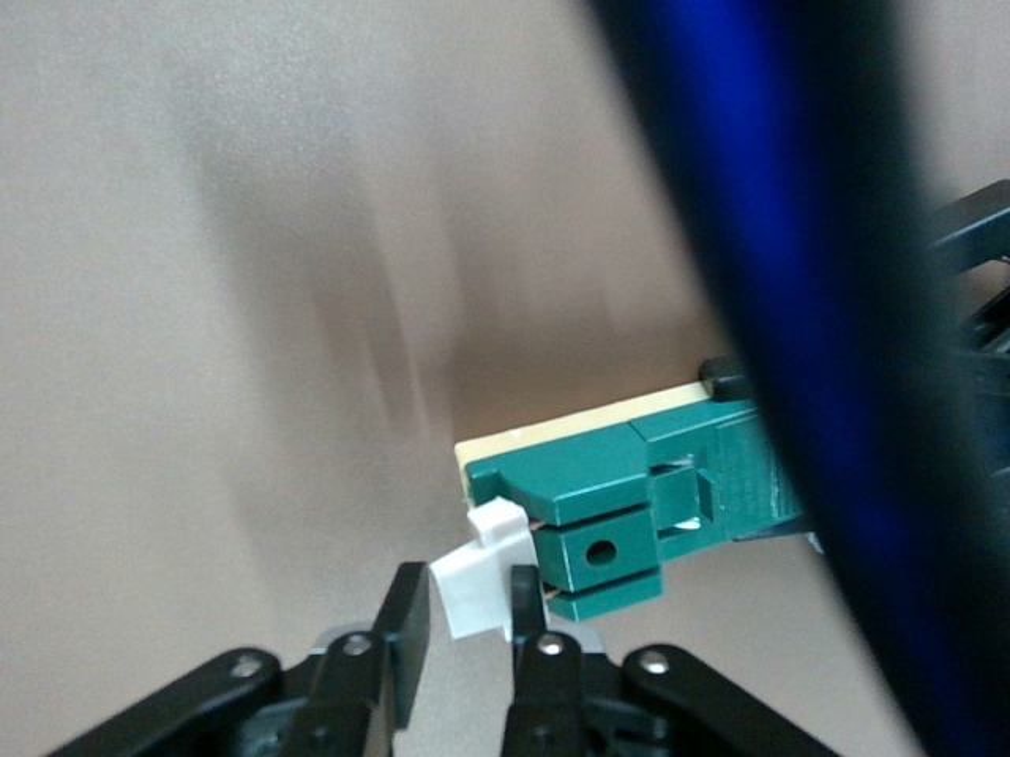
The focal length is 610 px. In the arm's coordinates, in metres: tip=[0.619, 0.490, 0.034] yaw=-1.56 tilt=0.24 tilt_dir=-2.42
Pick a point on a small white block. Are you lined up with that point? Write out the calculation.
Small white block: pixel (475, 589)
Going straight down, the gripper lands at: (468, 603)
Gap right in the image ~ 0.001 m
Gap up in the image ~ 0.008 m
Image right, in the arm's axes = (cos(yaw), sin(yaw)) = (cos(-1.56), sin(-1.56)) = (0.011, -1.000)
Image up, in the arm's axes = (-sin(yaw), cos(yaw)) = (1.000, 0.011)
Move = gap right * image right + gap up * image up = 0.001 * (0.011, -1.000) + 0.008 * (1.000, 0.011) = (0.008, -0.001) m
Target = tip + move = (0.619, 0.490) + (0.008, -0.001) = (0.627, 0.489) m
Length of the move = sqrt(0.008**2 + (-0.001)**2) = 0.008 m
Lined up (within 0.02 m)? 0.008 < 0.02, so yes
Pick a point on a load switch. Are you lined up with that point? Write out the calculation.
Load switch: pixel (632, 505)
Going straight down, the gripper lands at: (468, 603)
Gap right in the image ~ 0.044 m
Gap up in the image ~ 0.026 m
Image right, in the arm's axes = (cos(yaw), sin(yaw)) = (cos(-1.56), sin(-1.56)) = (0.011, -1.000)
Image up, in the arm's axes = (-sin(yaw), cos(yaw)) = (1.000, 0.011)
Move = gap right * image right + gap up * image up = 0.044 * (0.011, -1.000) + 0.026 * (1.000, 0.011) = (0.026, -0.044) m
Target = tip + move = (0.619, 0.490) + (0.026, -0.044) = (0.645, 0.446) m
Length of the move = sqrt(0.026**2 + (-0.044)**2) = 0.051 m
Lined up (within 0.02 m)? 0.051 >= 0.02, so no
